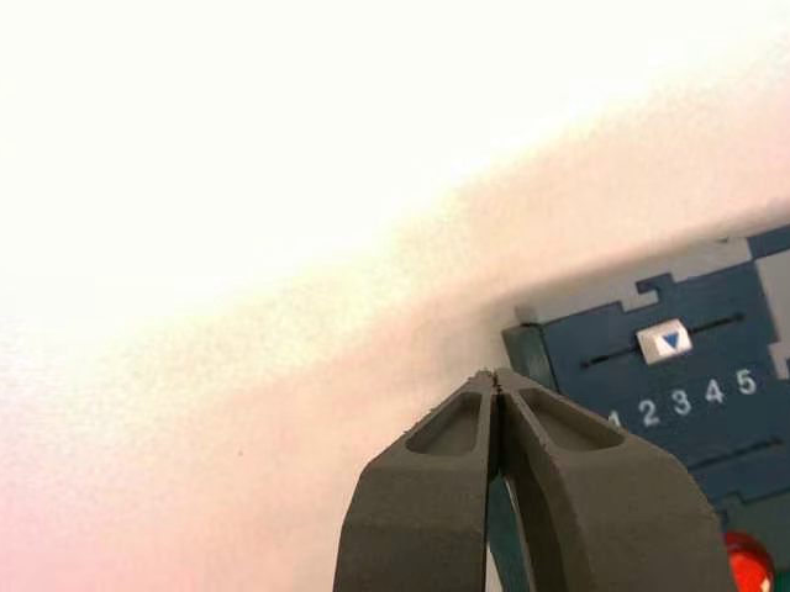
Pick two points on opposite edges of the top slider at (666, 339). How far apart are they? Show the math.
True size ≈ 2.1 cm
Opposite edges: (641, 348), (688, 332)
Apparent size = √((688 − 641)² + (348 − 332)²) = 50 px
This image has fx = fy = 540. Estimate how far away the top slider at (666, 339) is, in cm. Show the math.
Distance = focal length × true size ÷ apparent size = 540 × 2.1 ÷ 50 = 22.7 cm
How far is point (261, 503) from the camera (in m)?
0.310
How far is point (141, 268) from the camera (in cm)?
31.5
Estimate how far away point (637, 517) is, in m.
0.071
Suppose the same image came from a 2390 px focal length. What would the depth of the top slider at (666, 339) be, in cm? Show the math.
Distance = focal length × true size ÷ apparent size = 2390 × 2.1 ÷ 50 = 100.4 cm
